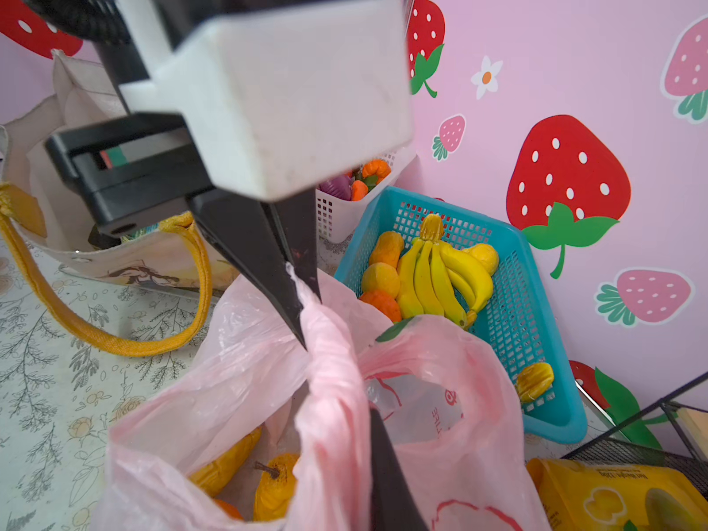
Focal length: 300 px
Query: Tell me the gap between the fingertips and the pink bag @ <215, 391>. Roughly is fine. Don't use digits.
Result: Seventy-eight millimetres.
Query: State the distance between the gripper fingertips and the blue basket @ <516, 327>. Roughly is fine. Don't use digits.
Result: Three hundred seventy-five millimetres.
